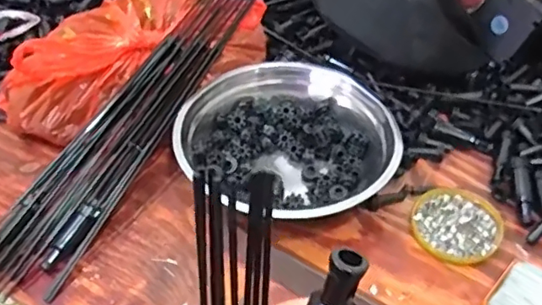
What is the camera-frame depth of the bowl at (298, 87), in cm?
58.3
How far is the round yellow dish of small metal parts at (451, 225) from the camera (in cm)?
55.2
